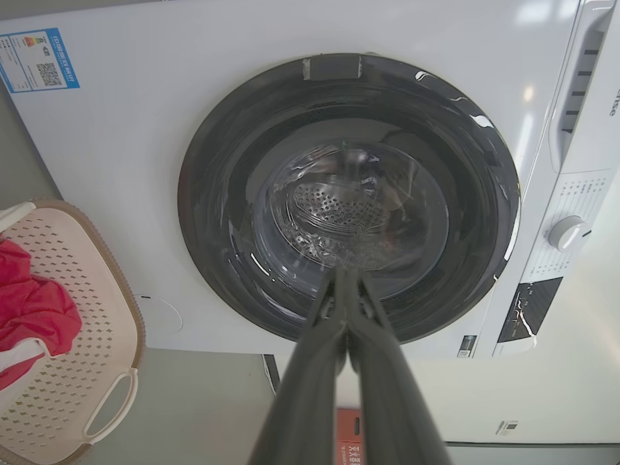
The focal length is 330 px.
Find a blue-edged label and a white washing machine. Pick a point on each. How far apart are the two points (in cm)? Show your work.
Blue-edged label: at (28, 53), depth ≈ 38.4 cm
White washing machine: at (281, 138), depth ≈ 41.2 cm
Gap across the image ≈ 33.3 cm
Depth gap = 41.2 - 38.4 = 2.8 cm
Straight-line distance = √(gap across the image² + depth gap²) = √(33.3² + 2.8²) = 33.4 cm
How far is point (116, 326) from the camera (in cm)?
50.3
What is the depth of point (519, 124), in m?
0.391
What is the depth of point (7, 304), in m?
0.381
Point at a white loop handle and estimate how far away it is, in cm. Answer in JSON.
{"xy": [91, 439], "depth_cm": 40.6}
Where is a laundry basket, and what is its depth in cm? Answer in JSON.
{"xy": [25, 426], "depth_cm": 39.7}
